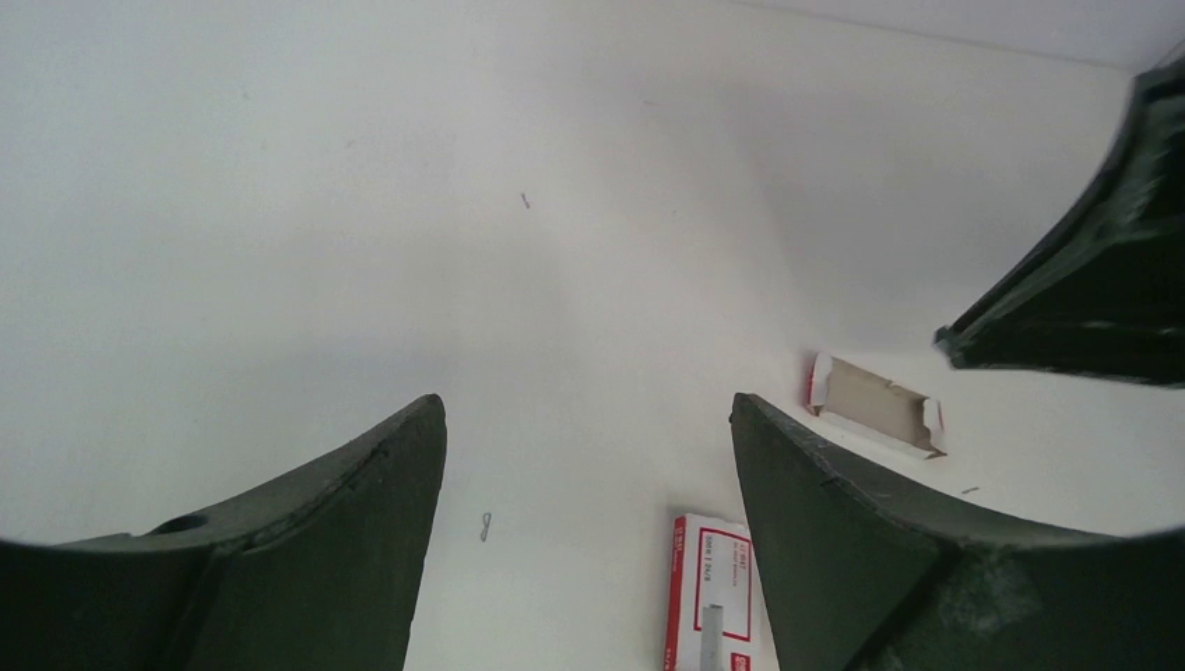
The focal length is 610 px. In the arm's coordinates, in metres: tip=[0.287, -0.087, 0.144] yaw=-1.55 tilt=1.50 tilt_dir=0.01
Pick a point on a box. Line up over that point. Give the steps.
Box: pixel (709, 615)
Spot straight below the gripper: (521, 559)
Offset right in the picture ≈ 0.077 m
Offset up in the picture ≈ -0.023 m
Picture right, in the arm's axes = (cos(yaw), sin(yaw)) = (cos(-1.55), sin(-1.55)) = (0.021, -1.000)
Picture up, in the arm's axes = (-sin(yaw), cos(yaw)) = (1.000, 0.021)
Move = offset right · picture right + offset up · picture up = 0.077 · (0.021, -1.000) + (-0.023) · (1.000, 0.021) = (-0.021, -0.077) m
Goal = tip + move = (0.287, -0.087) + (-0.021, -0.077) = (0.266, -0.164) m
Length of the move = √((-0.021)² + (-0.077)²) = 0.080 m
Lined up before the move (within 0.02 m)? 0.080 ≥ 0.02, so no
